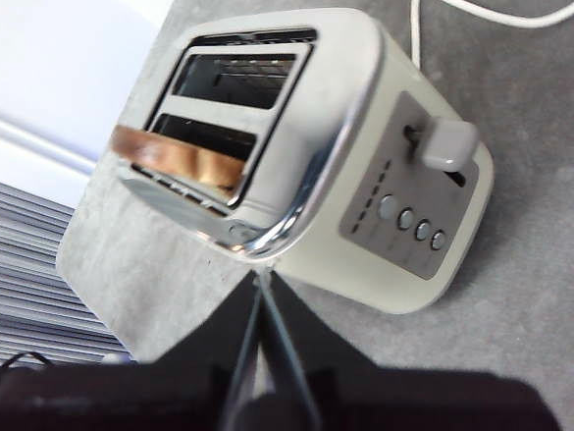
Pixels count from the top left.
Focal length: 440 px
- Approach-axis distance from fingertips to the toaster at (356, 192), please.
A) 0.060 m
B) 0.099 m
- B
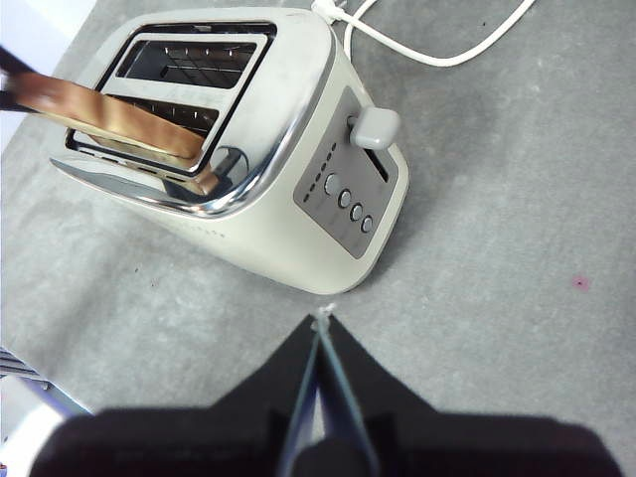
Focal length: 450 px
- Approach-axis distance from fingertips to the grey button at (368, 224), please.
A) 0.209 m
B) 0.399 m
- A
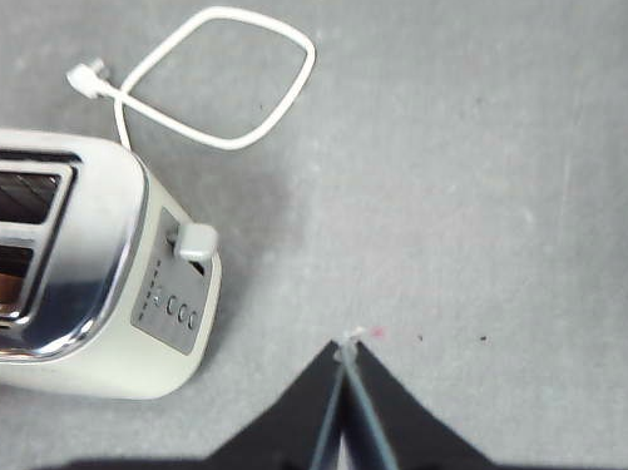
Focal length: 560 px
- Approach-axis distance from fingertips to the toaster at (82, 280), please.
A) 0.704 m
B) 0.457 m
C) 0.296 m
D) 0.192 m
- D
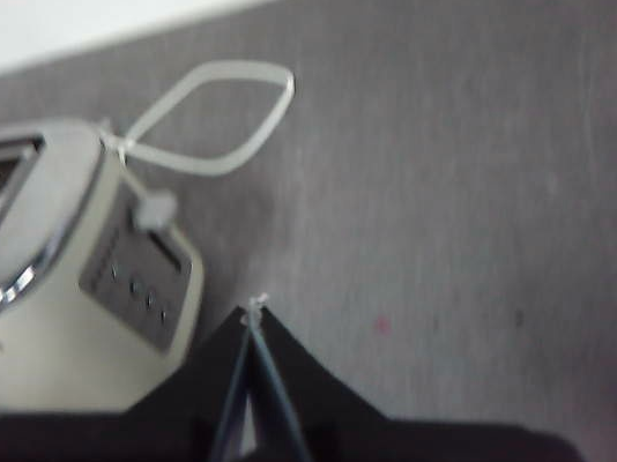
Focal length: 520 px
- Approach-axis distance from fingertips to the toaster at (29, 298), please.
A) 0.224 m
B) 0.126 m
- B
